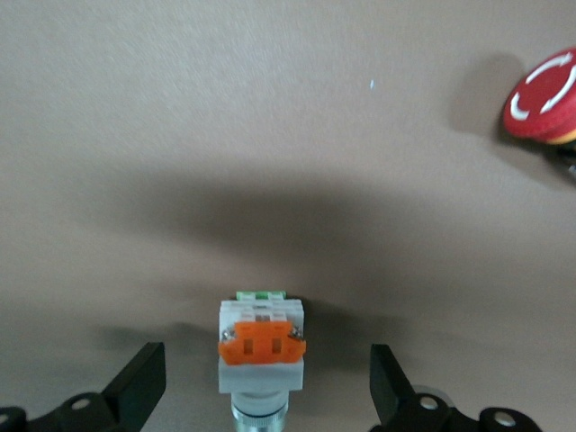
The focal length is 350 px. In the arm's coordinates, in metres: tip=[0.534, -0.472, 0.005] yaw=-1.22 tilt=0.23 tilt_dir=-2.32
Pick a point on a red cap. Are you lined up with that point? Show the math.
Red cap: pixel (541, 105)
Going straight down, the gripper lands at: (268, 351)
Offset right in the picture ~ 0.113 m
Offset up in the picture ~ 0.109 m
Picture right, in the arm's axes = (cos(yaw), sin(yaw)) = (cos(-1.22), sin(-1.22)) = (0.344, -0.939)
Picture up, in the arm's axes = (-sin(yaw), cos(yaw)) = (0.939, 0.344)
Move = offset right * picture right + offset up * picture up = 0.113 * (0.344, -0.939) + 0.109 * (0.939, 0.344) = (0.141, -0.069) m
Goal = tip + move = (0.534, -0.472) + (0.141, -0.069) = (0.675, -0.541) m
Length of the move = sqrt(0.141**2 + (-0.069)**2) = 0.157 m
Lined up (within 0.02 m)? 0.157 >= 0.02, so no
